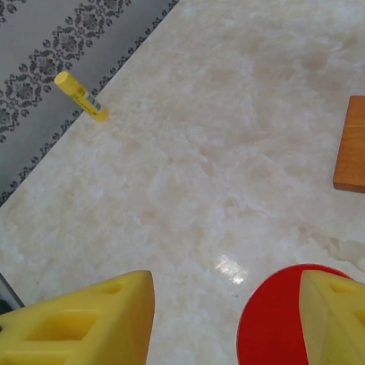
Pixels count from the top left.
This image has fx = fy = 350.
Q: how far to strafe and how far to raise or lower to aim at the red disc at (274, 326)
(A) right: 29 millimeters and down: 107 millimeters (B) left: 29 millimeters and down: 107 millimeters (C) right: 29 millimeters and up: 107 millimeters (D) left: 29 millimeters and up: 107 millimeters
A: (A) right: 29 millimeters and down: 107 millimeters
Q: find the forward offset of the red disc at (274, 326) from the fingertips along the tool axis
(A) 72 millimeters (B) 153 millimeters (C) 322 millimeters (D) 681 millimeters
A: (A) 72 millimeters
